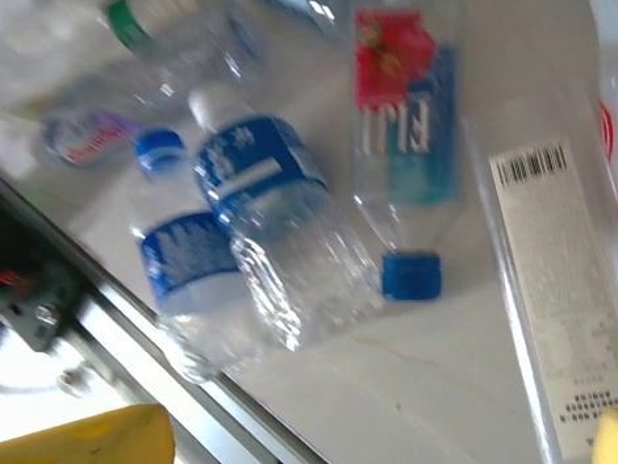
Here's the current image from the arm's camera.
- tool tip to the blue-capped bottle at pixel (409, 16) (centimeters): 21.1
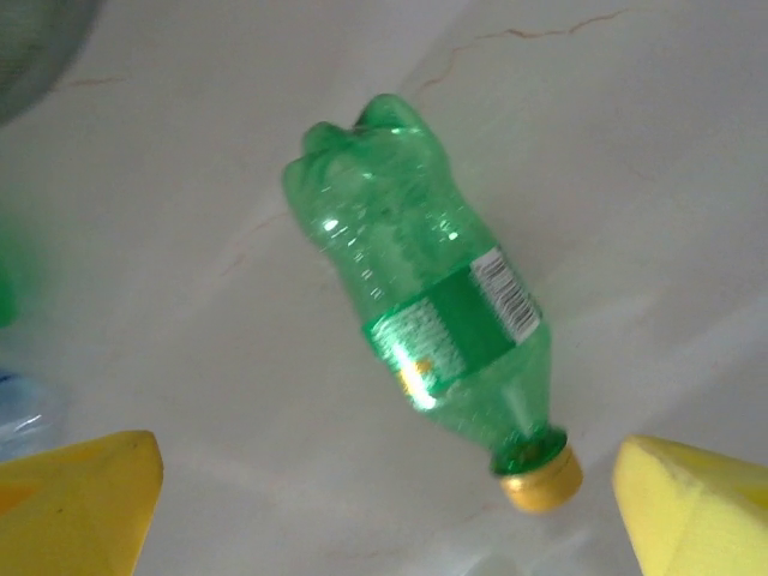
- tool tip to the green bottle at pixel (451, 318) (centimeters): 6.6
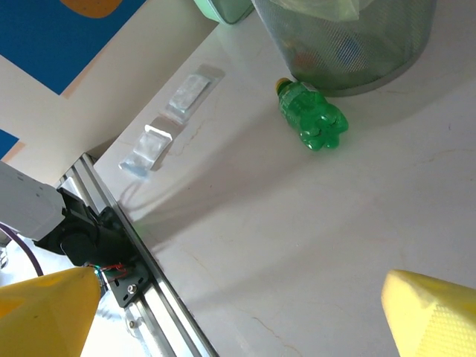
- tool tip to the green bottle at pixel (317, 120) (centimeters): 30.7
